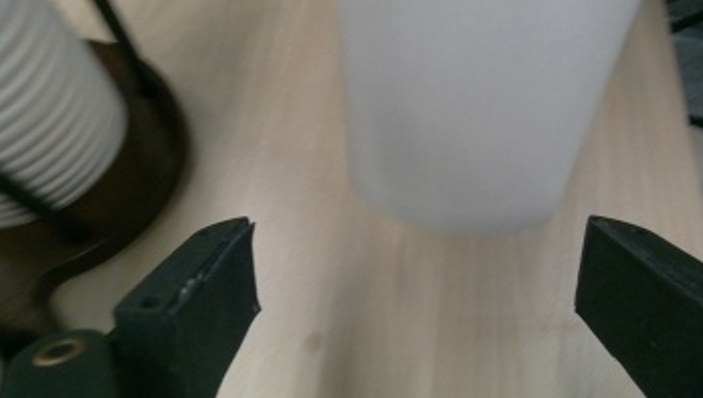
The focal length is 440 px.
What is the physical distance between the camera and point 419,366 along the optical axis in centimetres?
14.7

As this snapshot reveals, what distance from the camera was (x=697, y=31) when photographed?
44.40 inches

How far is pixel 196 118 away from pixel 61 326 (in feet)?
0.309

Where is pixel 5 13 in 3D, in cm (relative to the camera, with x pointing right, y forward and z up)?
(-8.8, 11.7, 4.7)

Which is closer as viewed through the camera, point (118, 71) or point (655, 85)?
point (118, 71)

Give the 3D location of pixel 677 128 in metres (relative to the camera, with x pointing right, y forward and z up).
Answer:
(0.153, 0.197, 0.033)

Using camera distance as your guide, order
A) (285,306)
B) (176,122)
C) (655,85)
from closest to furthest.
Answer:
(285,306) < (176,122) < (655,85)

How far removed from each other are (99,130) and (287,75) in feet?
0.270

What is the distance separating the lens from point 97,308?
0.511 feet

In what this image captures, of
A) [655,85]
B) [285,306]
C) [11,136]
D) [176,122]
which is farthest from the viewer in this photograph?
[655,85]

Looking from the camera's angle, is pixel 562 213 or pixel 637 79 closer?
pixel 562 213

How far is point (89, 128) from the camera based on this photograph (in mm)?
155

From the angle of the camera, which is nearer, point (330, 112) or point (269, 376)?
point (269, 376)

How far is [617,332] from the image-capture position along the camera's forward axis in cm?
7.8

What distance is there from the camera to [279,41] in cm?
21.6

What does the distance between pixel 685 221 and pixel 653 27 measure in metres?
0.117

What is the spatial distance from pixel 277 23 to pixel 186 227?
0.113m

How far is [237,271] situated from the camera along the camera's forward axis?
8.4 centimetres

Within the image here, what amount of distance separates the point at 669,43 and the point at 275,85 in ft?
0.674

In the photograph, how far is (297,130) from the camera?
0.630 feet

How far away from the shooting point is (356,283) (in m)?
0.161

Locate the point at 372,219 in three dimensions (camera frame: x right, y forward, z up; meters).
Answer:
(0.009, 0.173, -0.008)

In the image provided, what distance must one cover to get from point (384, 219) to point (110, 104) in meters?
0.111
